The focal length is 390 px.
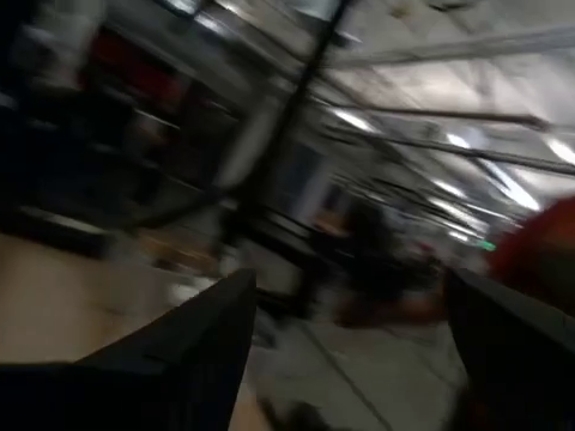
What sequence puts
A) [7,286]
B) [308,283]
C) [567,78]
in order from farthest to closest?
[567,78] → [308,283] → [7,286]

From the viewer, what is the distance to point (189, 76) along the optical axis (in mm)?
3992

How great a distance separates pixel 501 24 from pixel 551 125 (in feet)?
4.120

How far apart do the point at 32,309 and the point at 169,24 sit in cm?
398.8

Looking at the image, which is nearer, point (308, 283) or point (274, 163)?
point (274, 163)

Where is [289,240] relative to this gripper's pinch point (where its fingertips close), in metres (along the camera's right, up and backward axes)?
(-0.012, -0.044, -0.913)

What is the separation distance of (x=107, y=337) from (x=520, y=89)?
163.94 inches

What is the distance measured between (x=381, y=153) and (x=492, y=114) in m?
1.349

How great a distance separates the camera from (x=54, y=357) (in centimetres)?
42.6

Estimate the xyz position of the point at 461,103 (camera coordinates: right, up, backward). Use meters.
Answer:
(1.935, 1.243, -4.166)

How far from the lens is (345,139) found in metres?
4.901

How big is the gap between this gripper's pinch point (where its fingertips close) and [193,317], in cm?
4.9

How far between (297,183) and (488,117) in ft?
7.417

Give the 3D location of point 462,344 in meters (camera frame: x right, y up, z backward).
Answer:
(0.044, -0.032, -0.093)

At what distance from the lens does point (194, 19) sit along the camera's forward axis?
3930mm

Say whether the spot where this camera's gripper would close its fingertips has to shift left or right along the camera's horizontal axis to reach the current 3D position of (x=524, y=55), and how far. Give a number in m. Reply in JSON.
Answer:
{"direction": "right", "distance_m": 2.050}

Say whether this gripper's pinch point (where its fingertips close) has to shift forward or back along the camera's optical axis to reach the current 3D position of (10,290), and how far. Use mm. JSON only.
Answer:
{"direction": "forward", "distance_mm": 401}

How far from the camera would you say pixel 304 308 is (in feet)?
3.091

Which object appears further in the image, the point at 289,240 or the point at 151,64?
the point at 151,64

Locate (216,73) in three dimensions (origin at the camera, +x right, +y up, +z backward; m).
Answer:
(-0.727, 1.464, -4.072)

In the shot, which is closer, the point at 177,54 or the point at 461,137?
the point at 177,54

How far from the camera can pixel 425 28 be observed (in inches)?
140.43

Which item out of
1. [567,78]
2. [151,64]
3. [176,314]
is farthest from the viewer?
[151,64]

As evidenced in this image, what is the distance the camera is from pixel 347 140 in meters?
4.899

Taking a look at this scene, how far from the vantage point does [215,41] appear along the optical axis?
4.044 meters

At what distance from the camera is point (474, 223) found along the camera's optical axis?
4.546 metres

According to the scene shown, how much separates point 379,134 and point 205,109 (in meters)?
2.122
